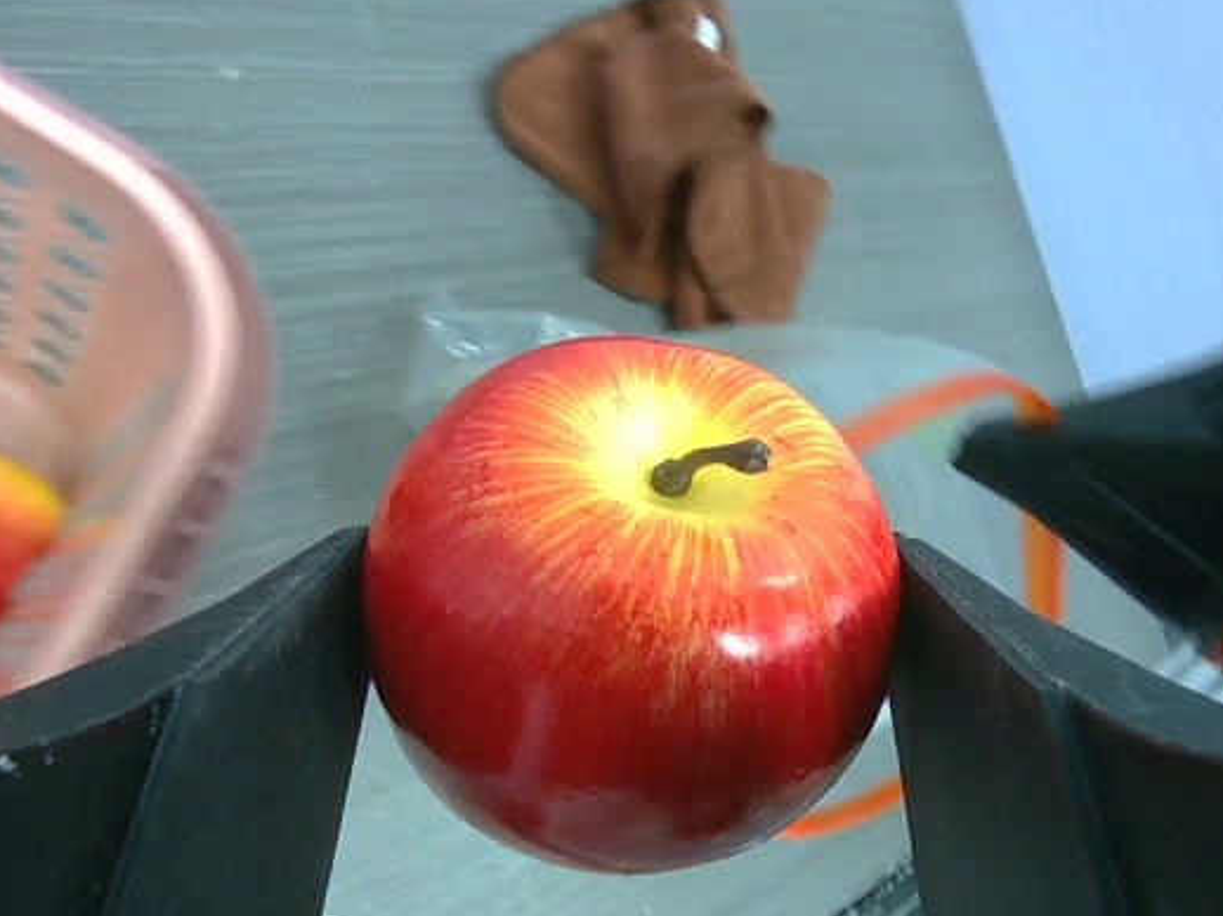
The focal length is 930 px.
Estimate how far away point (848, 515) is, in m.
0.121
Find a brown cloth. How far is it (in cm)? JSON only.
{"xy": [631, 107], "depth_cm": 49.5}
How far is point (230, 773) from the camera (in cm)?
9.3
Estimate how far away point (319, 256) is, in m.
0.424
